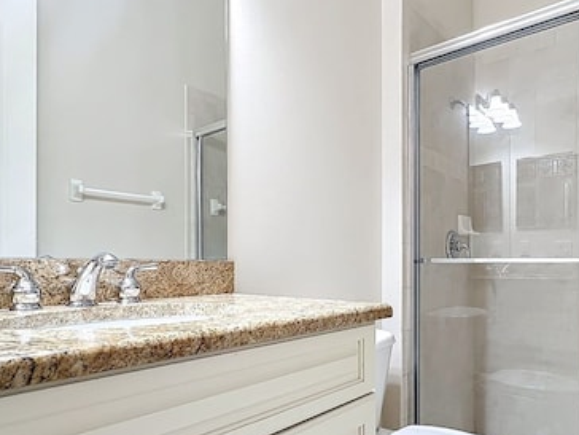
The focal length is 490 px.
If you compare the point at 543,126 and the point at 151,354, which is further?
the point at 543,126

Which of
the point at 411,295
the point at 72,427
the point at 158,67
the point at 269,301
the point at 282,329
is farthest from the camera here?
the point at 411,295

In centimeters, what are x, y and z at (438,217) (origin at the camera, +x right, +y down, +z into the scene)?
(64, 1, 205)

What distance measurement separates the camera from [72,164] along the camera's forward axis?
1.14 metres

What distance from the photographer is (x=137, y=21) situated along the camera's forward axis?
129 centimetres

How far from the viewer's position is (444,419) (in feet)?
6.50

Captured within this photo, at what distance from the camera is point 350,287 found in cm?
177

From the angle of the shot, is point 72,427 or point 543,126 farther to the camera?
point 543,126

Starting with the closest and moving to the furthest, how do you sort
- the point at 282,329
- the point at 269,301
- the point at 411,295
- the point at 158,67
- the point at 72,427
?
the point at 72,427 < the point at 282,329 < the point at 269,301 < the point at 158,67 < the point at 411,295

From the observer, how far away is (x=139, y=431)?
0.55 m

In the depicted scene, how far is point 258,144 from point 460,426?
4.98ft

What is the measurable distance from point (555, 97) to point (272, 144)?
4.32 feet

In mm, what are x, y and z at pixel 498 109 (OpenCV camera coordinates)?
(954, -485, 2195)

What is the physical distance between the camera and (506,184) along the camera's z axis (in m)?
2.14

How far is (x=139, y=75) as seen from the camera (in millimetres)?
1284

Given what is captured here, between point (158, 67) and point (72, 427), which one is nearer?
point (72, 427)

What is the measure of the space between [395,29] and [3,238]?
160 centimetres

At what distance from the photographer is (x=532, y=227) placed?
2059 millimetres

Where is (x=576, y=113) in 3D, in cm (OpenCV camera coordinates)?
(120, -42, 199)

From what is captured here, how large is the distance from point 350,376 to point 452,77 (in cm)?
163

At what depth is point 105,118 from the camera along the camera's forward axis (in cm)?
121

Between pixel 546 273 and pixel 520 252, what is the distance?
14 cm

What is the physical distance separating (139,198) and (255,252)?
38cm
